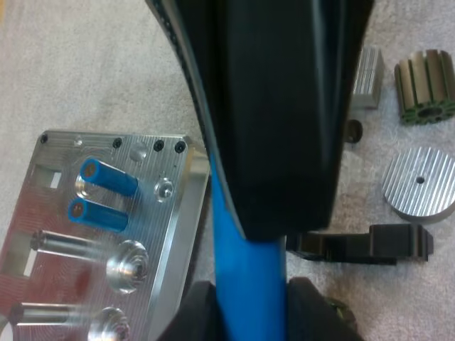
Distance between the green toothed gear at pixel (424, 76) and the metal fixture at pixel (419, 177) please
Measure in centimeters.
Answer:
7.0 centimetres.
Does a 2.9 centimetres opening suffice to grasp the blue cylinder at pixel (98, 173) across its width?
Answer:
Yes.
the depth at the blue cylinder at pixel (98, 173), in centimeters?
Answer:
31.3 centimetres.
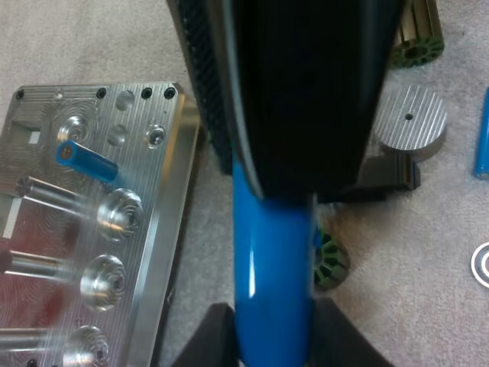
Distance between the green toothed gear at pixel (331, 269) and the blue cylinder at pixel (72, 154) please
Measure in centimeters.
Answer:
19.0 centimetres.
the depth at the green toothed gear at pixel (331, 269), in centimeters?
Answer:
29.8 centimetres.
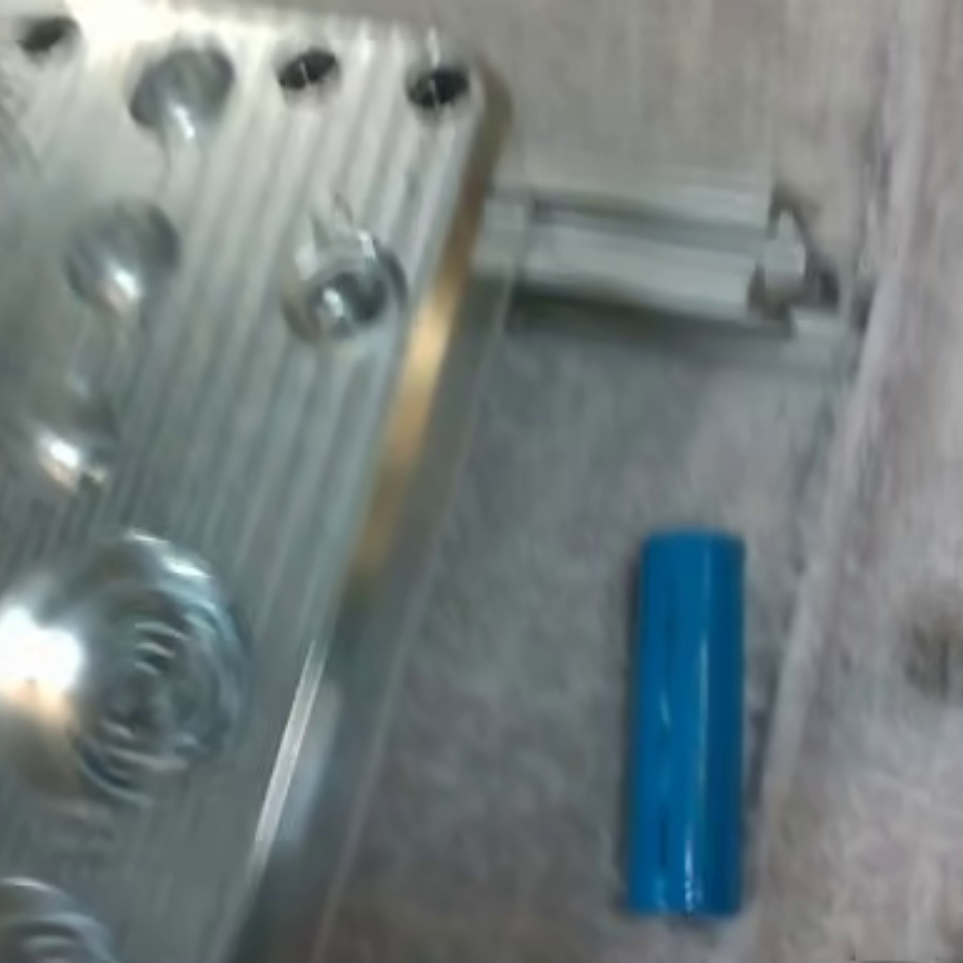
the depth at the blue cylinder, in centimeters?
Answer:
23.7 centimetres.
